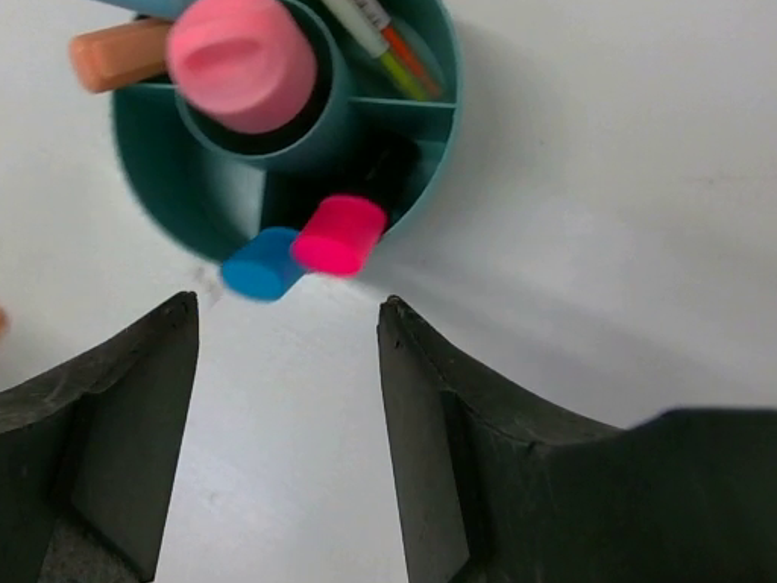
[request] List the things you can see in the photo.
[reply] There's a round divided holder, several markers or pens with colourful ends, a white surface and two dark gripper fingers.
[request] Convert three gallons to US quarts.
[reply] Three US gallons is 12 US quarts.
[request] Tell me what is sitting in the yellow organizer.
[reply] The organizer is teal rather than yellow, and it holds colourful markers or pens.
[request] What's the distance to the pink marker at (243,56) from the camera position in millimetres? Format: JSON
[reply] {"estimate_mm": 179}
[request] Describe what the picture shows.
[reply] A gripper's two dark fingers are open over a white surface, near a round teal organizer holding pens and other items with pink, blue and orange ends.
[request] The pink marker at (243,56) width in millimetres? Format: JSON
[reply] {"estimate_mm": 49}
